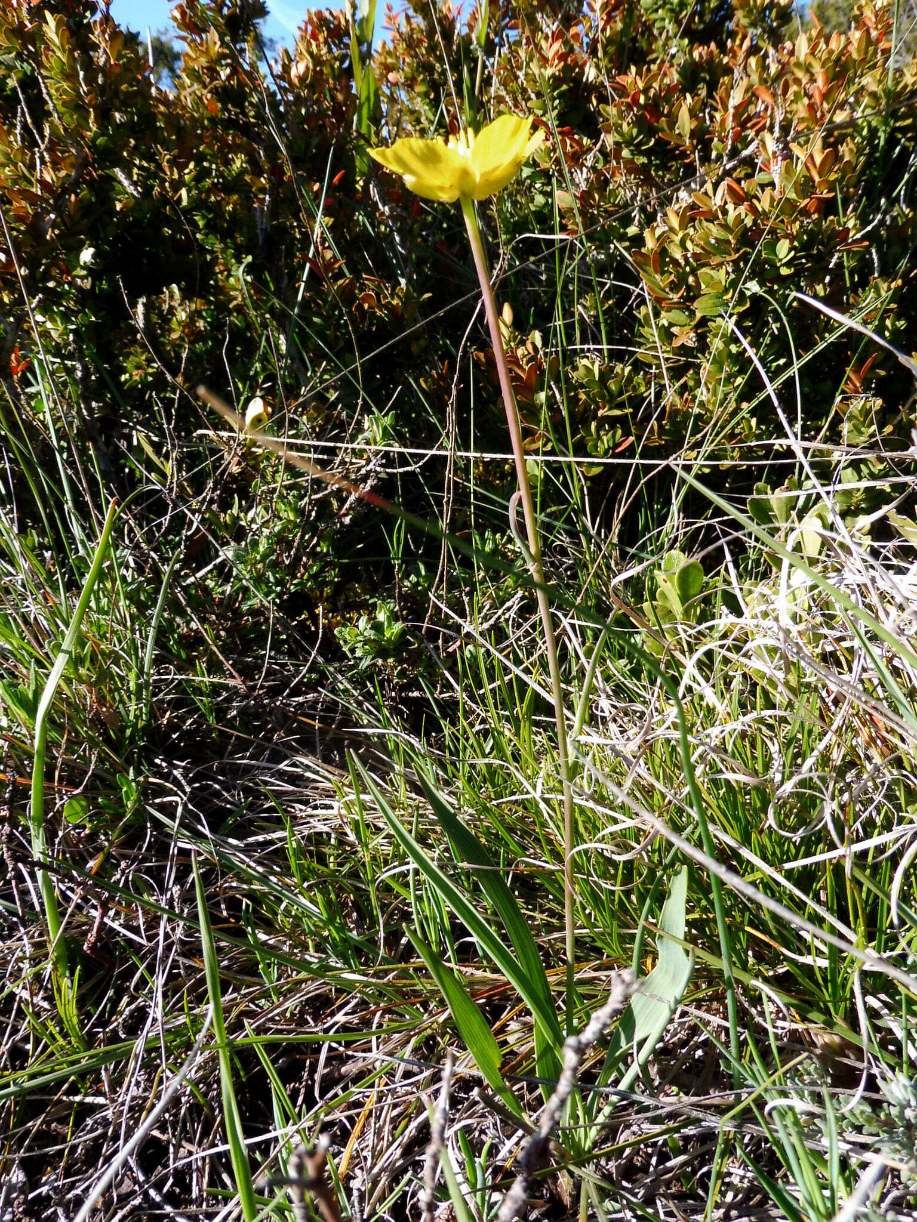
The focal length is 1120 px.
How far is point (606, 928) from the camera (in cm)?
27.0
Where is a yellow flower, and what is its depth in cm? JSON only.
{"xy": [464, 160], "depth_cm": 18.4}
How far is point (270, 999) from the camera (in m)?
0.276
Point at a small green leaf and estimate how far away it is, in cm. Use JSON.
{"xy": [467, 1022], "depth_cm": 20.8}
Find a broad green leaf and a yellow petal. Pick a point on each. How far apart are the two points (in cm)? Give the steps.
Broad green leaf: at (464, 912), depth ≈ 20.8 cm
Yellow petal: at (423, 166), depth ≈ 18.4 cm
Difference across the image ≈ 13.0 cm
Depth difference = 20.8 - 18.4 = 2.4 cm
Total distance = √(difference across the image² + depth difference²) = √(13.0² + 2.4²) = 13.2 cm
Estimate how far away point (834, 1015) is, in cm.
24.1
